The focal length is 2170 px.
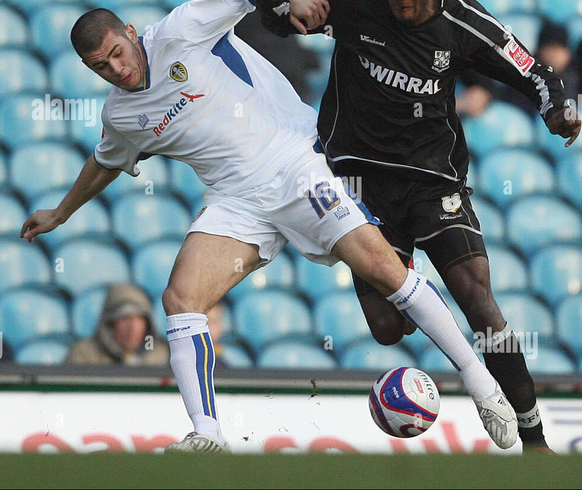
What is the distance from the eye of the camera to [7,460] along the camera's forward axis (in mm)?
5306

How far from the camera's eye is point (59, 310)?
43.4 feet

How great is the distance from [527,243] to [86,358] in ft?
12.8

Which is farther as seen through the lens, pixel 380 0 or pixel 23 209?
pixel 23 209

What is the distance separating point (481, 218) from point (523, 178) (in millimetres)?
669

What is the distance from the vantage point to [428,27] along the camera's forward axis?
796 cm

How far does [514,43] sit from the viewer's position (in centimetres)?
792

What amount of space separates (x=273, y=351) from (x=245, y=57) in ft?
15.8

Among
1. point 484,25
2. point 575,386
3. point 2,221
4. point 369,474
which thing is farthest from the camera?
point 2,221

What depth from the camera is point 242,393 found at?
10767 mm

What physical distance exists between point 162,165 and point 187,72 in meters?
6.39

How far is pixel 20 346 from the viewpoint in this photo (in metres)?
13.0

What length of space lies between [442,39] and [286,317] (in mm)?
5710

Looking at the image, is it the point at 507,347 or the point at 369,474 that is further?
the point at 507,347

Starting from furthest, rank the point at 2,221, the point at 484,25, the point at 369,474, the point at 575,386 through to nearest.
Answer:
the point at 2,221 → the point at 575,386 → the point at 484,25 → the point at 369,474

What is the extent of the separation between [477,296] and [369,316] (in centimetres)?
82

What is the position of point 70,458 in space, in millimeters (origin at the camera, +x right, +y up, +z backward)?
(-534, -517, -5275)

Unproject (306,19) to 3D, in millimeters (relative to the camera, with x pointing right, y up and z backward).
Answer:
(54, 808, -7744)

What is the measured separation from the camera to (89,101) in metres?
14.6

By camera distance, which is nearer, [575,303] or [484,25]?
[484,25]

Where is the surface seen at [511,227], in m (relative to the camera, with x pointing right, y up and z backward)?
(1.49, 0.12, -14.62)

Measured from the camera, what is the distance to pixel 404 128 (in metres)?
8.24

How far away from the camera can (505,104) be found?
1535 cm
